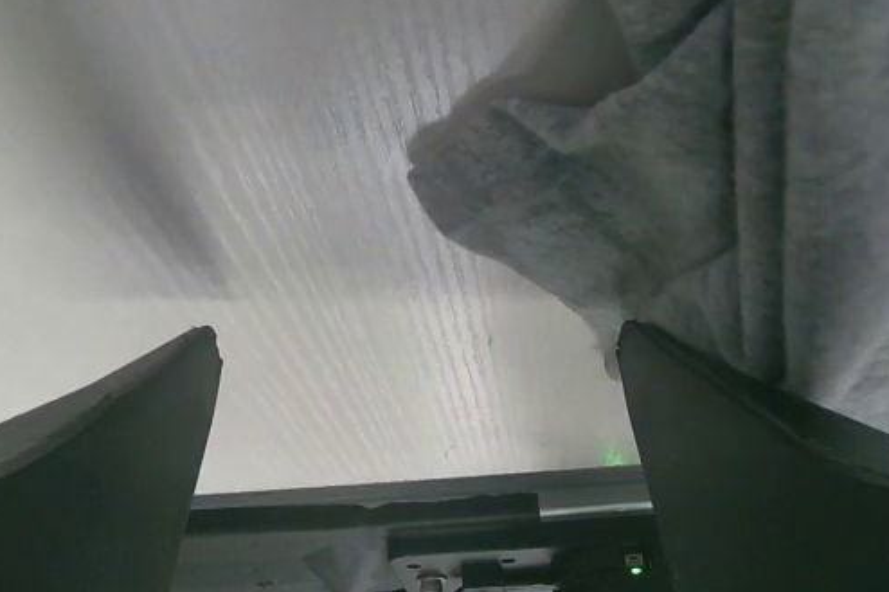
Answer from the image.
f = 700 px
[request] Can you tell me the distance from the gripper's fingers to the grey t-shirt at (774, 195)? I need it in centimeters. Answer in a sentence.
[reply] Measured from the fingertips, the grey t-shirt is 7.6 centimetres away.
